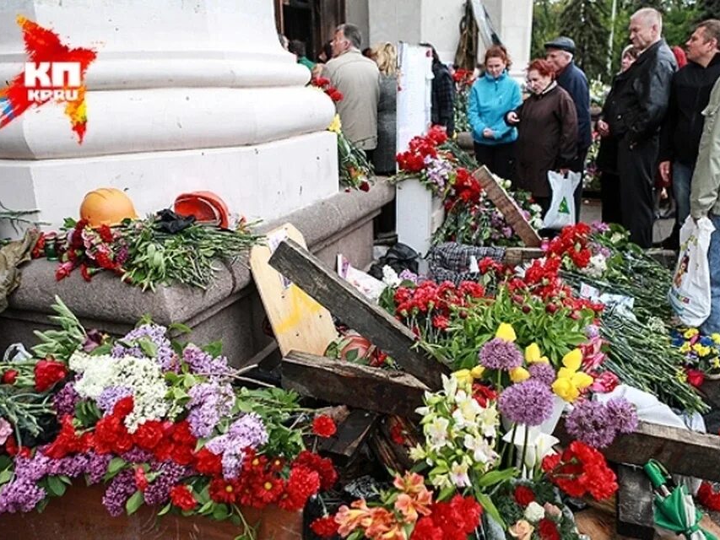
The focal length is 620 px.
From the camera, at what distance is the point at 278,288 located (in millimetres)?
2680

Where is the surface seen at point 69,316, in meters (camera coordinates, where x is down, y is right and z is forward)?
(0.16, -0.99, 2.16)

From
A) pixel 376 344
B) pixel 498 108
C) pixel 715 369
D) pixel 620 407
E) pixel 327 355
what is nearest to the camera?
pixel 620 407

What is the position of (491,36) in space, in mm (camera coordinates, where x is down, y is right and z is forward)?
(-3300, 1862, 8806)

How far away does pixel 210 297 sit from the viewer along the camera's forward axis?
236 cm

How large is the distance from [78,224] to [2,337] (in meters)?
0.62

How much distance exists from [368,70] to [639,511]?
4438mm

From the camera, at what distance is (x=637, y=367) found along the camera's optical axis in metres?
2.72

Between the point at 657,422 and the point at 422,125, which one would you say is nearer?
the point at 657,422

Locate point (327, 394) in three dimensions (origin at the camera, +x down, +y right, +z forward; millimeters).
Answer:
(420, -108, 2112)

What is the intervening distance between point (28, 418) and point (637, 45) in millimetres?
5125

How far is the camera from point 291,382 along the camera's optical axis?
84.3 inches

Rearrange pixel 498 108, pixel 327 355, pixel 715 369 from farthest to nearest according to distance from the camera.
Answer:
pixel 498 108, pixel 715 369, pixel 327 355

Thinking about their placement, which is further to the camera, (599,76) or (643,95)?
(599,76)

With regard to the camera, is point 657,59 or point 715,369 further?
point 657,59

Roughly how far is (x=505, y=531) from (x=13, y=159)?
7.60ft

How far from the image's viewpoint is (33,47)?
257 centimetres

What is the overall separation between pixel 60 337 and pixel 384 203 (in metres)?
2.76

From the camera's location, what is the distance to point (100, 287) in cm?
227

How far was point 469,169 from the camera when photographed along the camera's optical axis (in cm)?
516

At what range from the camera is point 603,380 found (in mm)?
1865

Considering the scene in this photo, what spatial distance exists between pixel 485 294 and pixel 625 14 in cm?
3015

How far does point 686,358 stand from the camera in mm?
3007
